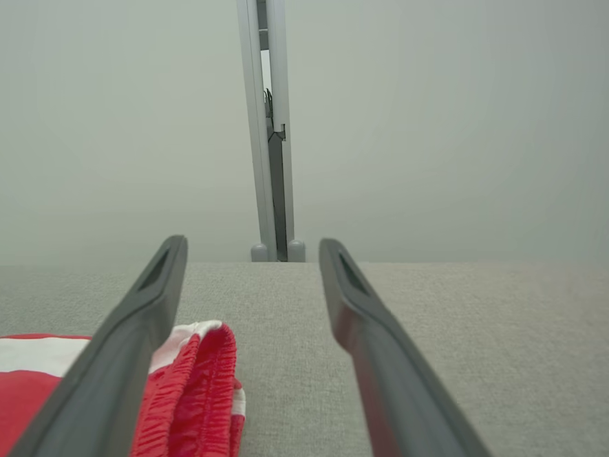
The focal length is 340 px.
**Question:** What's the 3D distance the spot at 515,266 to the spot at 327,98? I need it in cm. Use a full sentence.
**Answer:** The vector from the spot at 515,266 to the spot at 327,98 has a length of 42.9 centimetres.

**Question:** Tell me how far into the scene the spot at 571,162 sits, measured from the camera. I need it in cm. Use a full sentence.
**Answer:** The estimated depth of the spot at 571,162 from the camera is 69.9 centimetres.

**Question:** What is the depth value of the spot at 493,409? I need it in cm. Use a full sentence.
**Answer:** Measured from the camera, the spot at 493,409 is 23.2 centimetres away.

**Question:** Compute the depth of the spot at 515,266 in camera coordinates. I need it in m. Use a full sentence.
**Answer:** The spot at 515,266 lies at roughly 0.427 metres from the camera.

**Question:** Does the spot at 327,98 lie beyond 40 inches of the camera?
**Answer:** no

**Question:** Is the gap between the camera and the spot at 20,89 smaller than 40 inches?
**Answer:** yes

